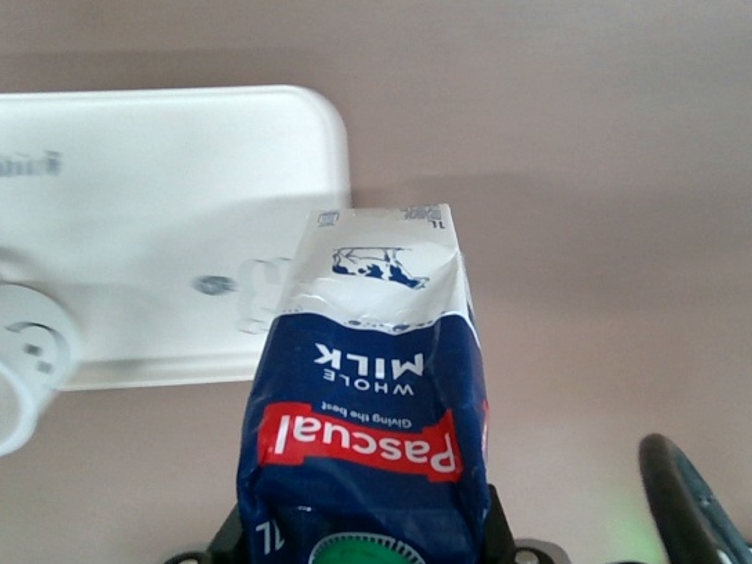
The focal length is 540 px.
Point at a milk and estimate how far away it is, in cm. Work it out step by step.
Position in the image: (369, 393)
Edges: (242, 428), (485, 421)
Size in pixels = sqrt((485 - 242)^2 + (428 - 421)^2) = 243 px
True size ≈ 5.6 cm
Distance = focal length * true size / size in pixels = 540 * 5.6 / 243 = 12.4 cm
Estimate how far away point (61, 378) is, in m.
0.39
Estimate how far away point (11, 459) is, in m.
0.47
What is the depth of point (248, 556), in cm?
12.7
